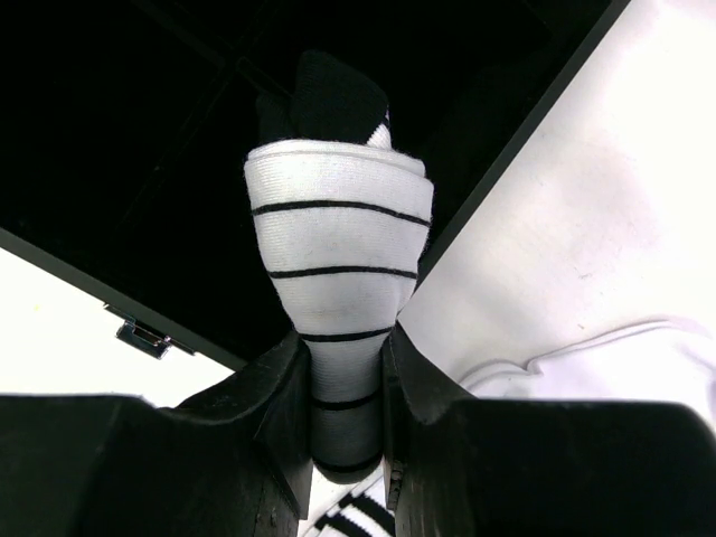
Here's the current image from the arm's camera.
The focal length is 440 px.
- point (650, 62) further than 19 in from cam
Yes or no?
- no
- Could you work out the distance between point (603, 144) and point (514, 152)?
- About 4.7 in, straight-line.
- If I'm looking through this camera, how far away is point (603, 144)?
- About 9.2 in.
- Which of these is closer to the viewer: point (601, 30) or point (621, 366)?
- Point (601, 30), by the look of it.
